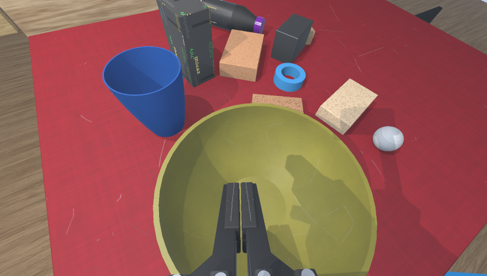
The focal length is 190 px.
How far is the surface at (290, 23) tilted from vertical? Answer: Approximately 90°
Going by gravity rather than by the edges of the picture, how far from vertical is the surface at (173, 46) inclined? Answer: Approximately 0°
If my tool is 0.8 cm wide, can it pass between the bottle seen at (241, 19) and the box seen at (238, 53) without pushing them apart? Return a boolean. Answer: True
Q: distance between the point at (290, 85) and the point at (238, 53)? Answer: Approximately 10.7 cm
